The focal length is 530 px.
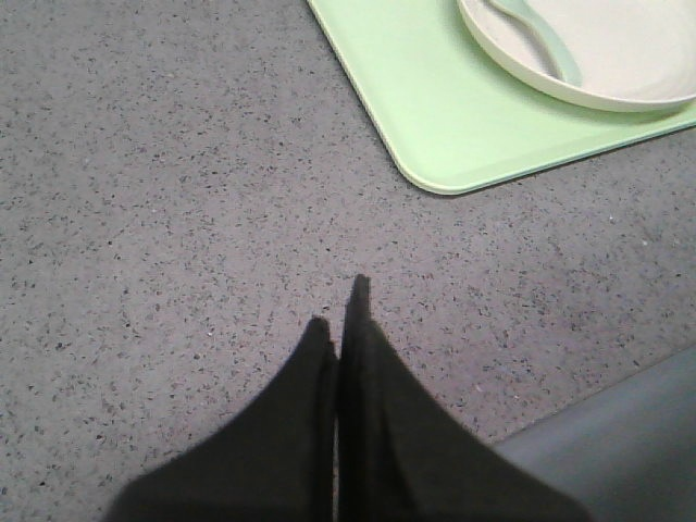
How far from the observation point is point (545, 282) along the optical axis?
32.5 cm

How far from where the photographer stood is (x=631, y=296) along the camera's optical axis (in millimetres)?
326

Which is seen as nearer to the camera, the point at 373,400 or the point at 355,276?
the point at 373,400

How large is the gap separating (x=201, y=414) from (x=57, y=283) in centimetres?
11.0

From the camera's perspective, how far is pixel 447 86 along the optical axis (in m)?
0.402

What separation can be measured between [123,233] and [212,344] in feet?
0.289

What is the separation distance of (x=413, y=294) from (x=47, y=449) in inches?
7.86

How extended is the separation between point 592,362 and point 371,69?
9.91 inches

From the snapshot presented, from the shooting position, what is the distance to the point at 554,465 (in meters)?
0.267

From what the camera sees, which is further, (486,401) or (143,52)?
(143,52)

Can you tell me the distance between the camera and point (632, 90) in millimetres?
420

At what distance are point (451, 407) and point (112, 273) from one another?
0.198 meters

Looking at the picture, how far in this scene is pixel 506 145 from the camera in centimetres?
37.7

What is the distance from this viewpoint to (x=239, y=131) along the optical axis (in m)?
0.361

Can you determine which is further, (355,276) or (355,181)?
(355,181)

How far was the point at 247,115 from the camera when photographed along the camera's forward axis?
1.209 ft

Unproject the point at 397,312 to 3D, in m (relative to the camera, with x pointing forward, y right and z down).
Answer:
(0.304, 0.028, 0.043)

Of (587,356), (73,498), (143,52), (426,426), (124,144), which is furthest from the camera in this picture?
(143,52)

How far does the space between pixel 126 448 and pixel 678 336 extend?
307mm

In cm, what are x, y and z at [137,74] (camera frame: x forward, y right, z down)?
(37.8, -14.9, -11.4)

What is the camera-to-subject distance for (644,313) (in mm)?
321

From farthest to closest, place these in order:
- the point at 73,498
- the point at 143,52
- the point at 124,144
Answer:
1. the point at 143,52
2. the point at 124,144
3. the point at 73,498

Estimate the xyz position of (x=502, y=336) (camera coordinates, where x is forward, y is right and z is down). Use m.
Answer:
(0.304, 0.087, 0.057)
